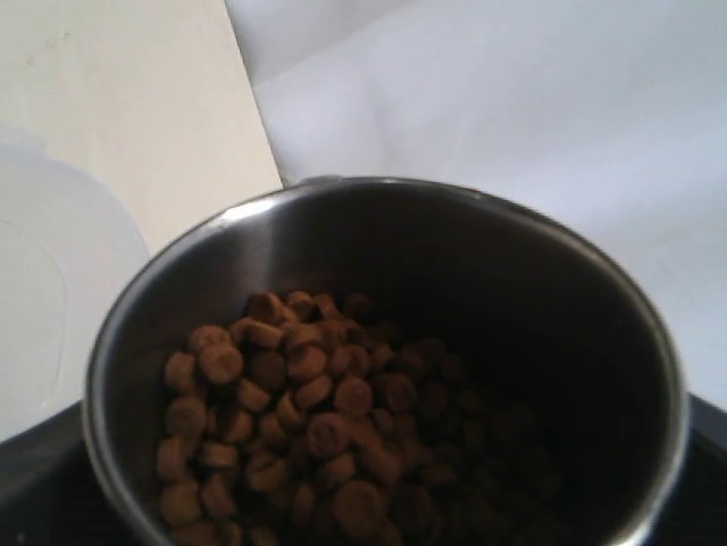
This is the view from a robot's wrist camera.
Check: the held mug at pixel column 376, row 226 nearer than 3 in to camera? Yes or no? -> No.
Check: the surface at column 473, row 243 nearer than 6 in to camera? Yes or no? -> Yes.
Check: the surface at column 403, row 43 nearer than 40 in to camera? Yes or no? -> Yes.
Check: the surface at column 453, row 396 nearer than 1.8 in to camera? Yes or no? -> No.
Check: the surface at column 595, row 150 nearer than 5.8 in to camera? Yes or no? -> No.
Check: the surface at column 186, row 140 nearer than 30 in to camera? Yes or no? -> Yes.
